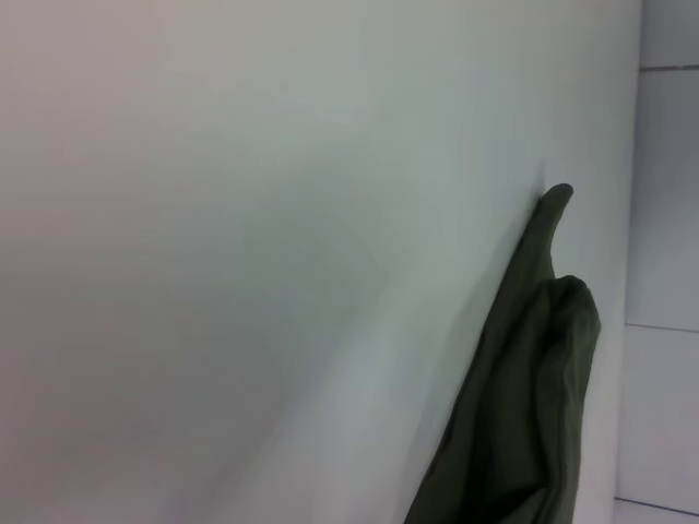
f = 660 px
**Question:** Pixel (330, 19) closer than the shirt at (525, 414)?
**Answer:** Yes

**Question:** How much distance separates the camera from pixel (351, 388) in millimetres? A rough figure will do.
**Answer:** Roughly 155 millimeters

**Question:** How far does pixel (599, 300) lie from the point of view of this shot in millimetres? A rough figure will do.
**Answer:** Roughly 675 millimeters

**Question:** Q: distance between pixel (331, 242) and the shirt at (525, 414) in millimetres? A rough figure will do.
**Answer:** Roughly 133 millimeters

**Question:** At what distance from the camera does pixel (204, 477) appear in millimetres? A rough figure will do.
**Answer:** Roughly 107 millimeters

